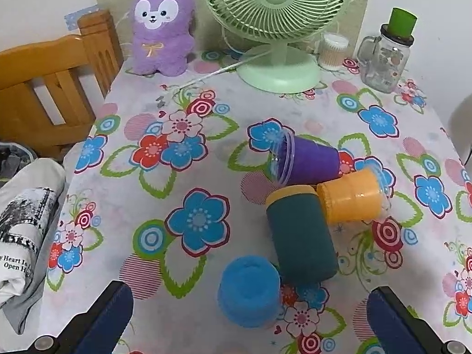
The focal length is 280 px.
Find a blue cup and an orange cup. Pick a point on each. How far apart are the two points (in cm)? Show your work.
Blue cup: at (249, 294), depth ≈ 24.4 cm
Orange cup: at (356, 196), depth ≈ 32.5 cm
Offset across the image ≈ 15.8 cm
Depth offset = 32.5 - 24.4 = 8.1 cm
Distance = sqrt(offset across the image^2 + depth offset^2) = sqrt(15.8^2 + 8.1^2) = 17.8 cm
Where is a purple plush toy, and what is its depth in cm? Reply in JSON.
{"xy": [162, 10], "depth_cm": 42.9}
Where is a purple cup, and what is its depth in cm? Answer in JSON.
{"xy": [300, 161], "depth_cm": 34.6}
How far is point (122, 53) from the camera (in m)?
0.569
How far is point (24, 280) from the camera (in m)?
0.382
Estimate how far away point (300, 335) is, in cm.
29.5
